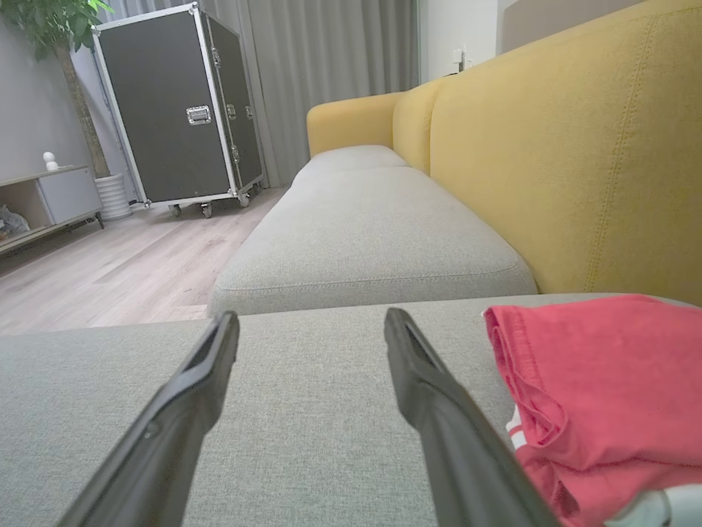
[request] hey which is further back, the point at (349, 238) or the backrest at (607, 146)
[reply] It would be the point at (349, 238).
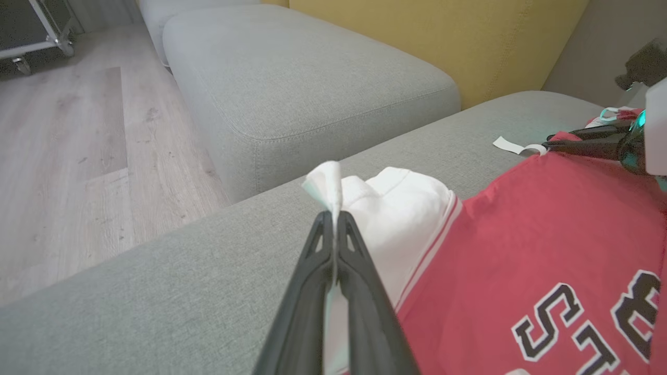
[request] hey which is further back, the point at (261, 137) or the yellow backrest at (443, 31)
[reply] It would be the yellow backrest at (443, 31).
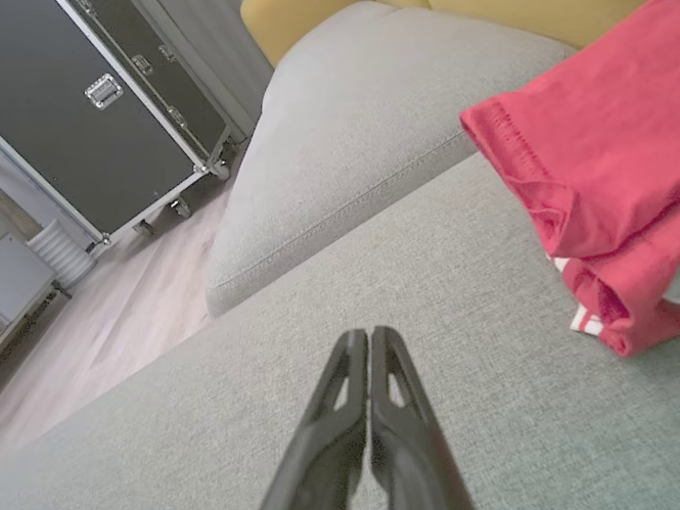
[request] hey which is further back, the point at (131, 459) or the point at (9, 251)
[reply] It would be the point at (9, 251).
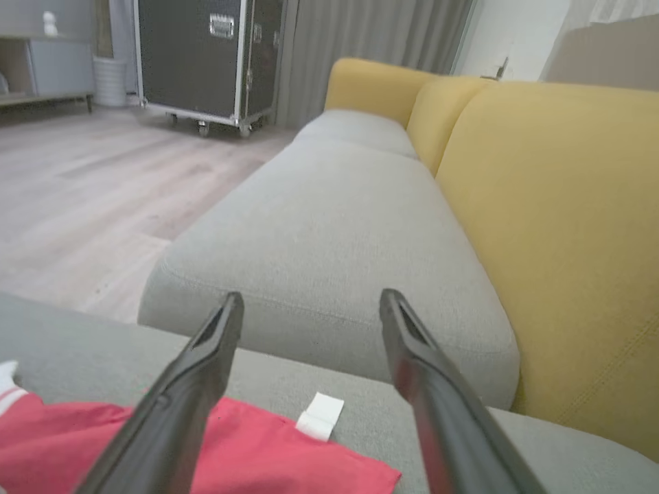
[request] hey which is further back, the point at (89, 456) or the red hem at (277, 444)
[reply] It would be the red hem at (277, 444).
